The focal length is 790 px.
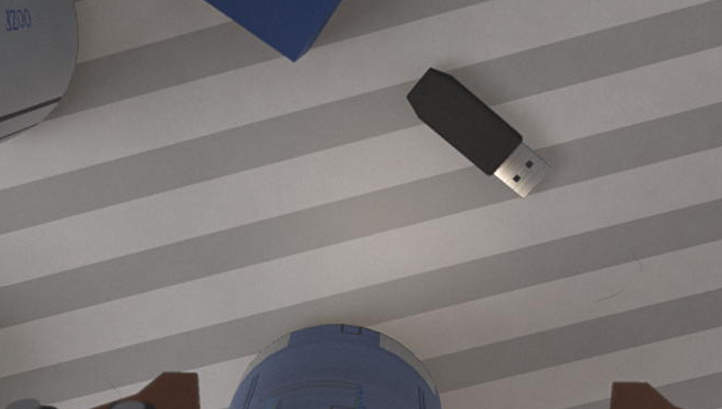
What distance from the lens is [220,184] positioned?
232 millimetres

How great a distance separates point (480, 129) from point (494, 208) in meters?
0.03

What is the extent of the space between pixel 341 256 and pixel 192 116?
2.32 inches

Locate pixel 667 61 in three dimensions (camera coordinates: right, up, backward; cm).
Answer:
(8.5, 4.0, -21.8)

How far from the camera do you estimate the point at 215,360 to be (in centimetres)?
24.7

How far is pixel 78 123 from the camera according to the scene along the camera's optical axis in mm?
229

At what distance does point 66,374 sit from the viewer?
0.25 meters

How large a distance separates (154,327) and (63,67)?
0.269 ft

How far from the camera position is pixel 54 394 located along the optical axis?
0.25 m

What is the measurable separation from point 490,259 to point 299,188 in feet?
0.20

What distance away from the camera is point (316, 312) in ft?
0.79

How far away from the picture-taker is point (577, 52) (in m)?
0.22

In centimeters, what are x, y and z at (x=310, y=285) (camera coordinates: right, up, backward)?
(-1.5, -2.5, -23.9)

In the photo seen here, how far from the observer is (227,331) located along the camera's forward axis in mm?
244
